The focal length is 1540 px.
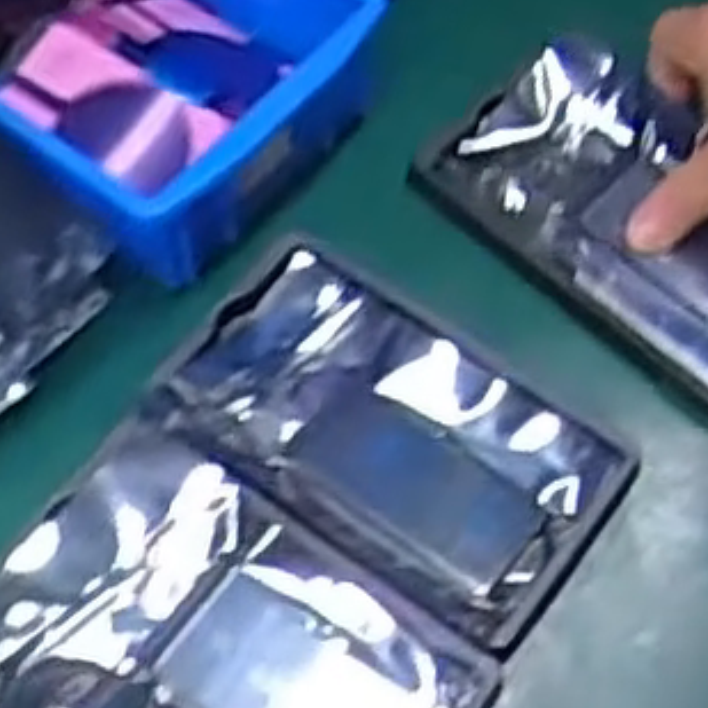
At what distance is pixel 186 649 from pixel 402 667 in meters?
0.071

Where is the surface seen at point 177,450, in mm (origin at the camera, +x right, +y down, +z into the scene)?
(-62, 33, 550)

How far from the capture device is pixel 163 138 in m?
0.604

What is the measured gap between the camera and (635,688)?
0.514m

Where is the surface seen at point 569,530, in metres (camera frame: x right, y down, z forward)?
(0.075, 0.061, 0.541)

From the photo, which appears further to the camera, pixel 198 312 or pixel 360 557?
pixel 198 312

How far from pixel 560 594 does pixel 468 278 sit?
12.6cm

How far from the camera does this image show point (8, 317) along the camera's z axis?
55.1cm

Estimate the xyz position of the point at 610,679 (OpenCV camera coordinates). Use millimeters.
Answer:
(85, 107, 517)

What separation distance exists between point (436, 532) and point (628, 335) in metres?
0.107

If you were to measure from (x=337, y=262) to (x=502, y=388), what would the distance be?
84mm

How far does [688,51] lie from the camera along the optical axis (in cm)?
58.2

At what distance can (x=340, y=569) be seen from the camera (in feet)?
1.736

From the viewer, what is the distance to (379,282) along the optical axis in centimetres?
58.4

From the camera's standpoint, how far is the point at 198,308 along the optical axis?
595mm

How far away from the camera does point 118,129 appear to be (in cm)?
61.0

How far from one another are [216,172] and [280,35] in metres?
0.118

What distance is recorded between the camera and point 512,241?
60.2cm

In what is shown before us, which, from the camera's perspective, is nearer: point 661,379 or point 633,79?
point 661,379

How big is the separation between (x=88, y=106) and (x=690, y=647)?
30.5 centimetres

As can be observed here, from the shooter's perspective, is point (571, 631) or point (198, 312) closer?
point (571, 631)
